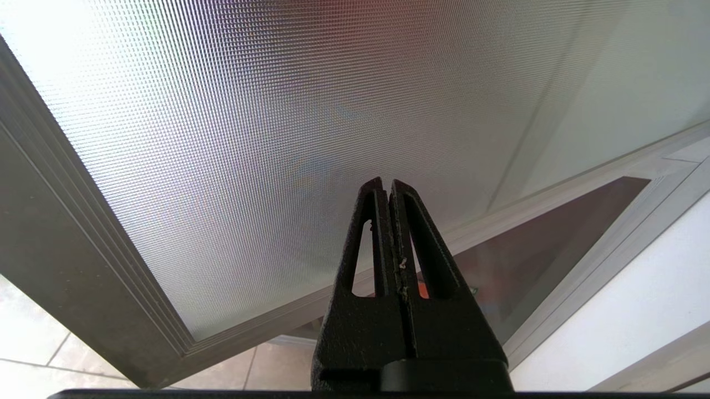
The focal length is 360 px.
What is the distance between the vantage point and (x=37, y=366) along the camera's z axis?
107.8cm

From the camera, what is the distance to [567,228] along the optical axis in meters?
0.55

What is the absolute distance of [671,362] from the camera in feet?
1.58

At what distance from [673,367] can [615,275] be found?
0.16 m

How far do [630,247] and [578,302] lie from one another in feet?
0.57

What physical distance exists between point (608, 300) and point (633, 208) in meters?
0.21

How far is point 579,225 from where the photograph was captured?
54.3 cm

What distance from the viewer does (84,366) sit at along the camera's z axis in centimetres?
108.7

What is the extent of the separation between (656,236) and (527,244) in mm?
174

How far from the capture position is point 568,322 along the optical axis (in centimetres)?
73.1

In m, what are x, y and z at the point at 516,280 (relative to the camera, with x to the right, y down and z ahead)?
(0.297, 0.153, 0.672)

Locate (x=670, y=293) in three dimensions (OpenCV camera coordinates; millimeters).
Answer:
(440, 134, 500)

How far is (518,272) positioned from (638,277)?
174mm

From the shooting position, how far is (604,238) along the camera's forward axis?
0.55 m

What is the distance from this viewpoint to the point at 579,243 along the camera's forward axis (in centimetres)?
57.1

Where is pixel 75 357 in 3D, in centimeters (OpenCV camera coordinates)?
(-87.2, 49.1, 110.2)

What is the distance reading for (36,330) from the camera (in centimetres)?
114.8

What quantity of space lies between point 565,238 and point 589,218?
52 millimetres
